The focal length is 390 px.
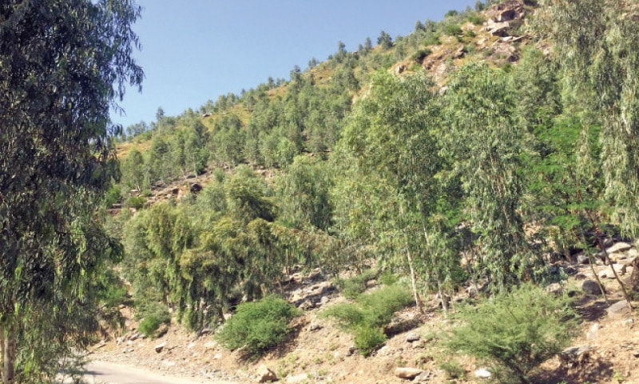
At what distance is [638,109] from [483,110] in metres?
4.58

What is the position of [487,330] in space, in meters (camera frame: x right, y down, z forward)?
(4.68, 3.83, 10.79)

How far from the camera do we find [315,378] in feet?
52.7

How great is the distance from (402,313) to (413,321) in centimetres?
128

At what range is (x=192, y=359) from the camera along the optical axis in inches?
922

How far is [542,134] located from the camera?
18.0 meters

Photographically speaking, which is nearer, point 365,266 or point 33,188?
point 33,188

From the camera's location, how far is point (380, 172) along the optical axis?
17.4 meters

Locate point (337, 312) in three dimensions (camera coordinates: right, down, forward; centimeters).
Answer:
(82, 546, 1761)

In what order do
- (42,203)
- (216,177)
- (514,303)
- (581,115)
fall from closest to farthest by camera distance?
(42,203) → (514,303) → (581,115) → (216,177)

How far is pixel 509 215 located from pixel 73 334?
15395 millimetres

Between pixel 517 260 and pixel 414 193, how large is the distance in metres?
4.68

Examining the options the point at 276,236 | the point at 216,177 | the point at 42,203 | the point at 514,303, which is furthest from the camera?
the point at 216,177

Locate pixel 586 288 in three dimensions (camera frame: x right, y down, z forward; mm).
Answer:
(10974, 3953, 15938)

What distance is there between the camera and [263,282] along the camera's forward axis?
26.3m

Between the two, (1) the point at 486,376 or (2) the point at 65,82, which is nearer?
(2) the point at 65,82

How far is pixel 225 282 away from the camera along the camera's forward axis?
2533 cm

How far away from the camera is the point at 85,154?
8273mm

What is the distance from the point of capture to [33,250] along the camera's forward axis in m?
7.96

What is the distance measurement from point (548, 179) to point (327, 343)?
1233 cm

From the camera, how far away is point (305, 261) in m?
29.0

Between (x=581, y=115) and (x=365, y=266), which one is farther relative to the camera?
(x=365, y=266)

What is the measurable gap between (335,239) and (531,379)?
50.3 ft
